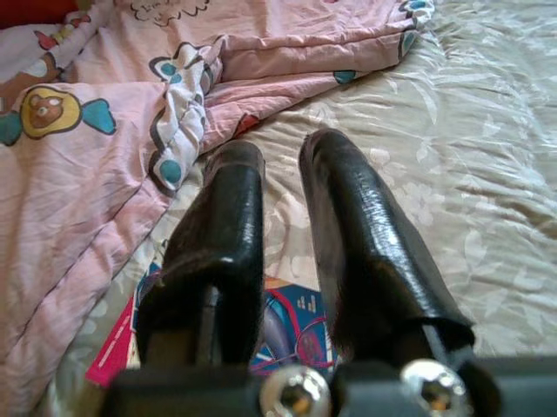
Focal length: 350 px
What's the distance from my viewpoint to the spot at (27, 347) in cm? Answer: Approximately 28.1 centimetres.
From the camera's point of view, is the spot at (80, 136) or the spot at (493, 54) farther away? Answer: The spot at (493, 54).
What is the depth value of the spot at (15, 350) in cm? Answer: Approximately 28.1 centimetres.
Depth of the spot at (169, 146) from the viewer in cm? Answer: Approximately 38.3 centimetres.
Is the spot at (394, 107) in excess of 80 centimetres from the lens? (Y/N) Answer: N.
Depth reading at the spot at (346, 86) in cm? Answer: Approximately 51.3 centimetres.
